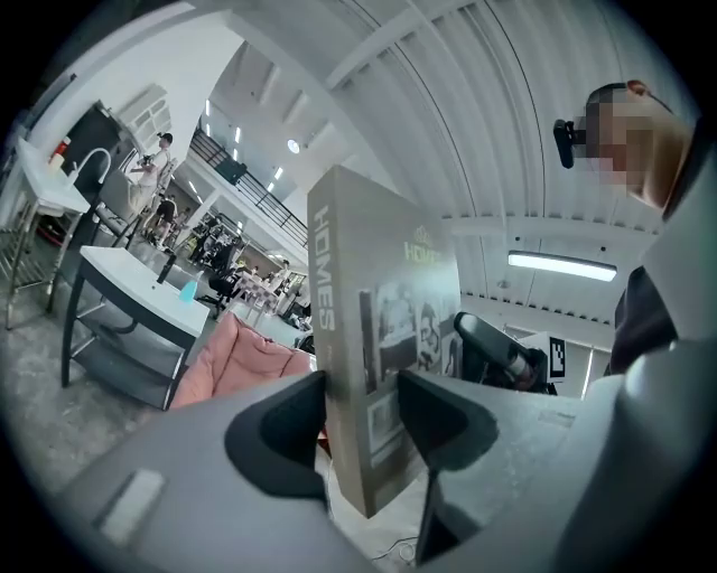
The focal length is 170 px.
distance camera point (372,161)
In m, please. 1.44m.
distance camera point (463,191)
In m, please. 1.44m.
distance camera point (291,359)
In m, please. 1.03m.
